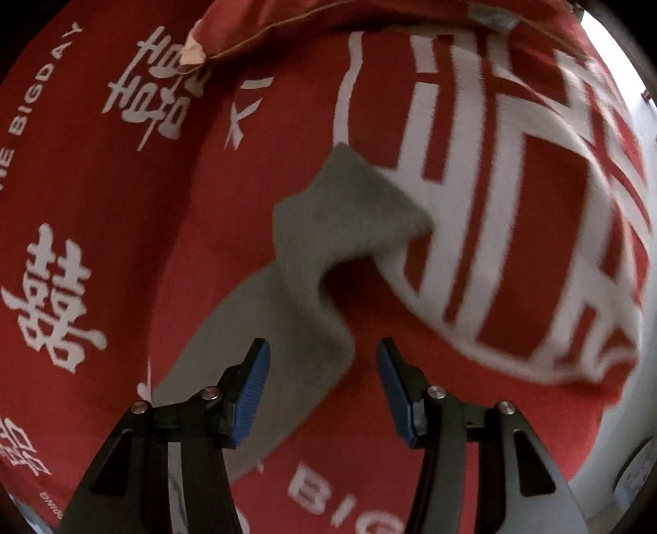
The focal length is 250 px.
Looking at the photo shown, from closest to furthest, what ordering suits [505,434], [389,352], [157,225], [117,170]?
[505,434] → [389,352] → [117,170] → [157,225]

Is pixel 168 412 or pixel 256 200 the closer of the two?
pixel 168 412

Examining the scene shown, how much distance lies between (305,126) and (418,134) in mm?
109

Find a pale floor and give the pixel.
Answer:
[641, 431]

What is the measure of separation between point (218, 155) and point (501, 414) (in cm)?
35.6

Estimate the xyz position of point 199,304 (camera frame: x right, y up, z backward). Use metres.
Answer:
(-0.136, -0.028, -0.256)

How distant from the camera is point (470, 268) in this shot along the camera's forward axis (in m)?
0.127

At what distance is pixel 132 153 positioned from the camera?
0.233 metres

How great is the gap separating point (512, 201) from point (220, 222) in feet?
0.861

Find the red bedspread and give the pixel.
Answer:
(103, 185)

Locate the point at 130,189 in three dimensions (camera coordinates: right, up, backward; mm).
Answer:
(-256, 119, -250)

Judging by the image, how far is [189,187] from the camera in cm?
31.0

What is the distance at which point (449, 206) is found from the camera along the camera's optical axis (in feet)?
0.428

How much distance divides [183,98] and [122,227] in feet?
0.649

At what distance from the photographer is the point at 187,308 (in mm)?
271

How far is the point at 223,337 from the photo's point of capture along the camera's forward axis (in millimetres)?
225

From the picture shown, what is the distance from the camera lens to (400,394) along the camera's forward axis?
84 millimetres

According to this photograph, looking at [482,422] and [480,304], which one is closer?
[482,422]

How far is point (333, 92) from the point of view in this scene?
0.180 meters
